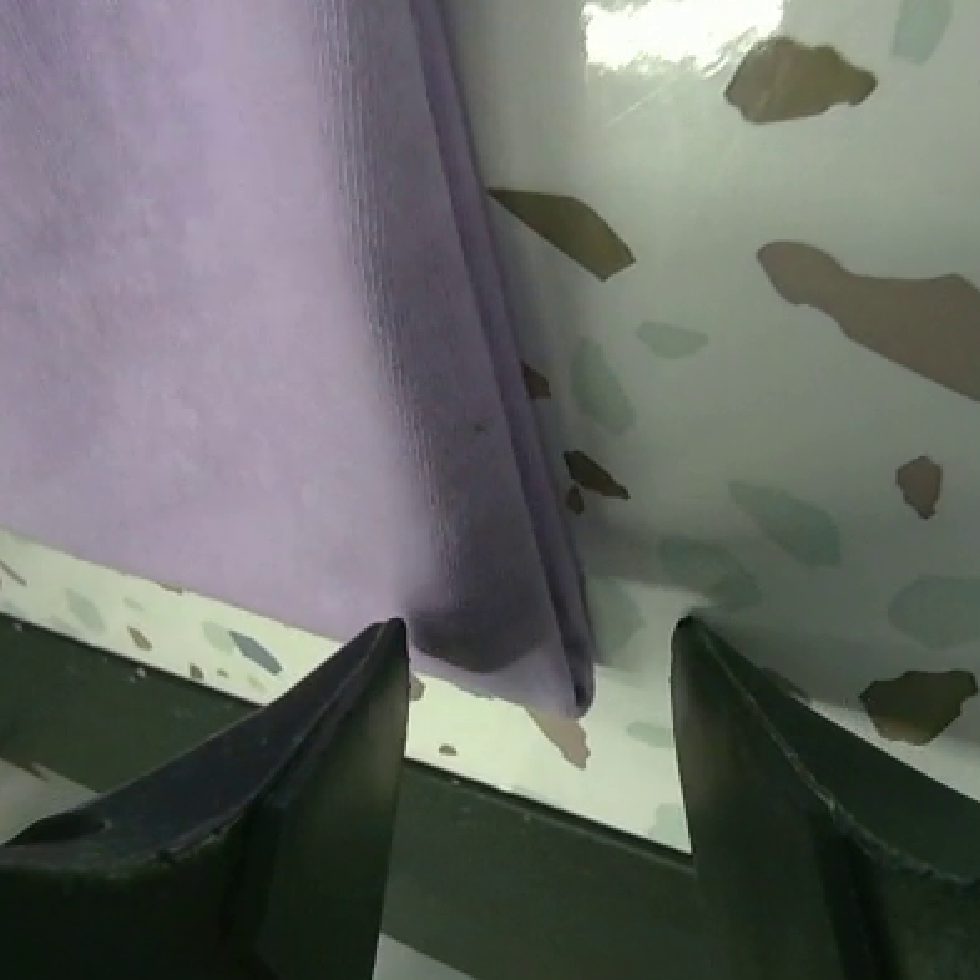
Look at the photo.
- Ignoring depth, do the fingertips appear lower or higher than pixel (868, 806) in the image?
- higher
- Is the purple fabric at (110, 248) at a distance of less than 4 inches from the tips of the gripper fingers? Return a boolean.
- true
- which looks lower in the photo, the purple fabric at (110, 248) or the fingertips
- the fingertips
